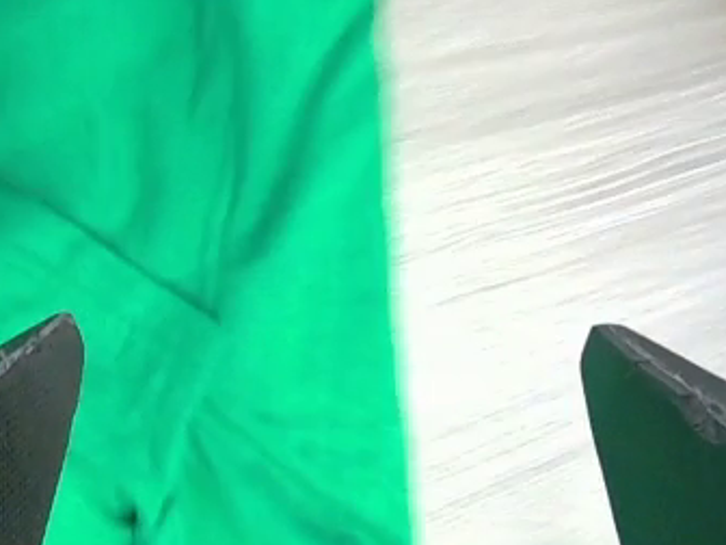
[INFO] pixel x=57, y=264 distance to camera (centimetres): 27.7
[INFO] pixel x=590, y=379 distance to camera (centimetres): 14.7
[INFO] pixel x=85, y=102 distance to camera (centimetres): 27.1
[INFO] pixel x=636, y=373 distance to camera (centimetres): 12.4
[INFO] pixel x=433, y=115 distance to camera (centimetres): 32.5
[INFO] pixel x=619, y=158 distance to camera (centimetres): 36.5
